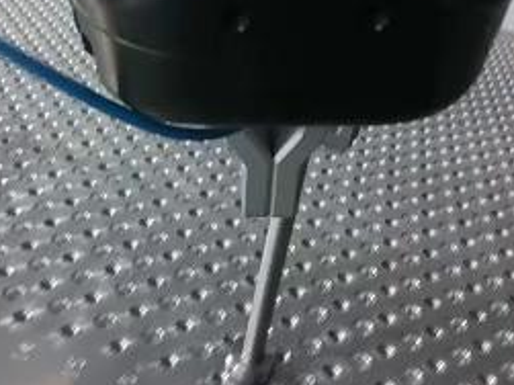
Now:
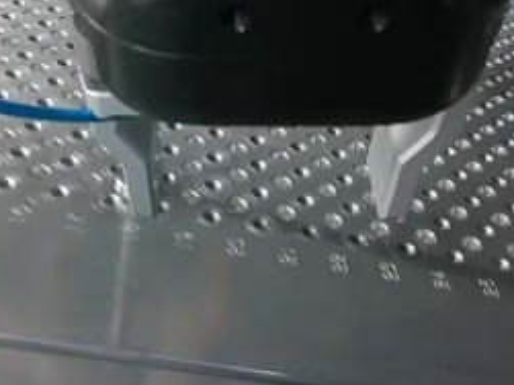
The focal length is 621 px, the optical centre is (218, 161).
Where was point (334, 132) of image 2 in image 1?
[478, 316]
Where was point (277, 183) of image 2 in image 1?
[405, 376]
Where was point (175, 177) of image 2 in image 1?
[289, 356]
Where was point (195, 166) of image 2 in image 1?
[313, 346]
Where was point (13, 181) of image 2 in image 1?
[125, 344]
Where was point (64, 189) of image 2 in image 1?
[173, 359]
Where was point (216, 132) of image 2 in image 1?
[340, 304]
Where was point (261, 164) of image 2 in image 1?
[387, 350]
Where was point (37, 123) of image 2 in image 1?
[159, 280]
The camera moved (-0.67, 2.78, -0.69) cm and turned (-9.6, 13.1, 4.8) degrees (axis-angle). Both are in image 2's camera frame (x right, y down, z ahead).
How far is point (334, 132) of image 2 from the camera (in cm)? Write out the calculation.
In image 1: (478, 316)
Lens distortion: small
Corrected for the turn = (478, 316) rotated by (9.6, -13.1, -4.8) degrees = (326, 188)
Shift in y = 188 - 132 = 56 px
Pixels from centre = 188 - 161 = 27 px
Depth = (focal length * move down - pixels from centre * move ahead) / shift = (621 * 2.78 - 27 * (-0.69)) / 56 = (1726.38 - (-18.63)) / 56 = 1745.01 / 56 = 31.2 cm
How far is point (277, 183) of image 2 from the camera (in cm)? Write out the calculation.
In image 1: (405, 376)
Lens distortion: small
Corrected for the turn = (405, 376) rotated by (9.6, -13.1, -4.8) degrees = (265, 249)
Shift in y = 249 - 183 = 66 px
Pixels from centre = 249 - 161 = 88 px
Depth = (focal length * move down - pixels from centre * move ahead) / shift = (621 * 2.78 - 88 * (-0.69)) / 66 = (1726.38 - (-60.72)) / 66 = 1787.1 / 66 = 27.1 cm
